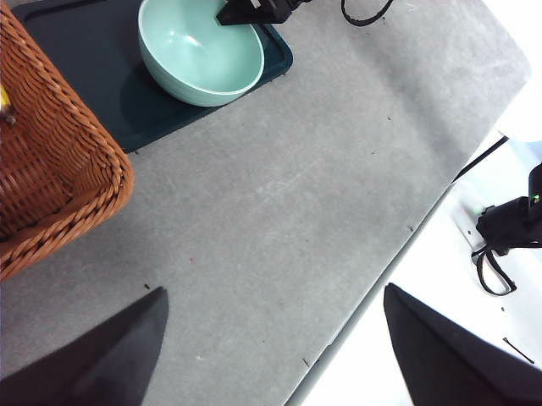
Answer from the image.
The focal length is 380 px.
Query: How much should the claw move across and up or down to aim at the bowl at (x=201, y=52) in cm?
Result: 8.4 cm left, 7.8 cm up
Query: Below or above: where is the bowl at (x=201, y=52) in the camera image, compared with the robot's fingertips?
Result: above
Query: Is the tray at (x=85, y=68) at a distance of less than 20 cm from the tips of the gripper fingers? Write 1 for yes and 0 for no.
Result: 0
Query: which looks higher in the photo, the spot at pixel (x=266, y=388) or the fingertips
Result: the fingertips
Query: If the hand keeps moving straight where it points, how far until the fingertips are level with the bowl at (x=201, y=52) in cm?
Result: ~34.9 cm
